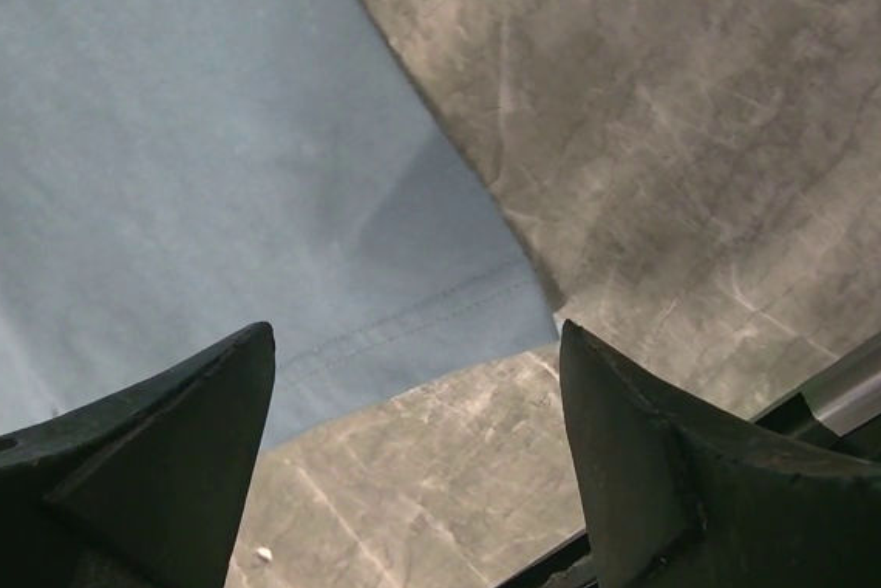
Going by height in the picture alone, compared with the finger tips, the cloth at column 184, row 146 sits higher.
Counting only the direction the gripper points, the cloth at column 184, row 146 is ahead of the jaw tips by 5.3 cm.
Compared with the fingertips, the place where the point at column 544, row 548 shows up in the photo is lower.
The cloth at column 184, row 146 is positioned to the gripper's left.
